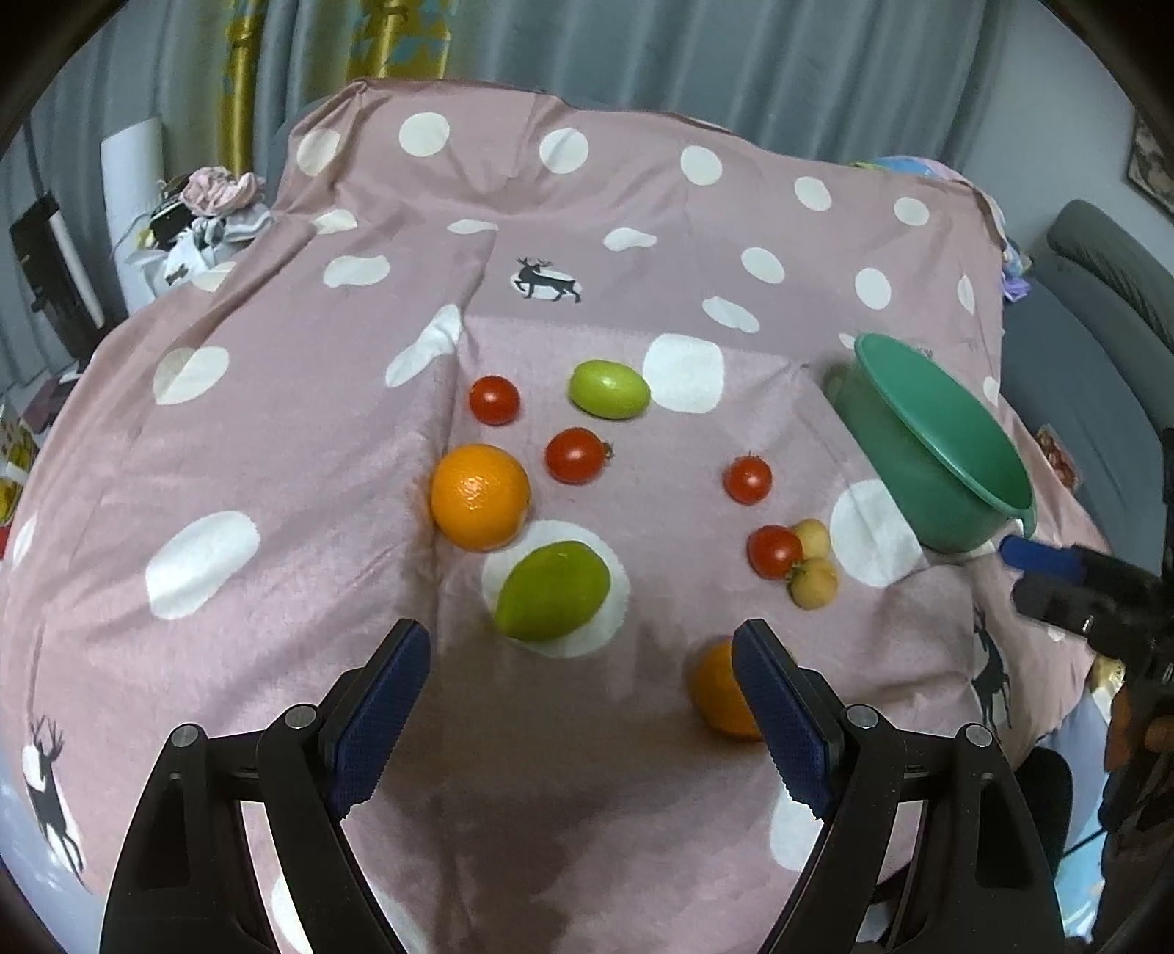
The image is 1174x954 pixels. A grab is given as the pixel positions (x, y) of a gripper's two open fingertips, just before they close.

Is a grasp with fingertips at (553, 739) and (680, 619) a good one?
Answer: No

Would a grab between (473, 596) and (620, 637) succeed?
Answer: Yes

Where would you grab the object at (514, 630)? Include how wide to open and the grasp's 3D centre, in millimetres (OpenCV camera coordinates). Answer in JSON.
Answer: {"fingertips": [[473, 661], [610, 560]], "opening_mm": 79, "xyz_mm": [-15, 45, 186]}

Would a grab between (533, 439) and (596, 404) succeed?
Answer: No

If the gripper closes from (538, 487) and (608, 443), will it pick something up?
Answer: Yes

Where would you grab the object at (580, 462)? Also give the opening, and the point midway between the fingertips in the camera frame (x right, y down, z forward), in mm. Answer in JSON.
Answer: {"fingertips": [[503, 445], [645, 477]], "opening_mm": 80, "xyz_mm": [-4, -22, 245]}

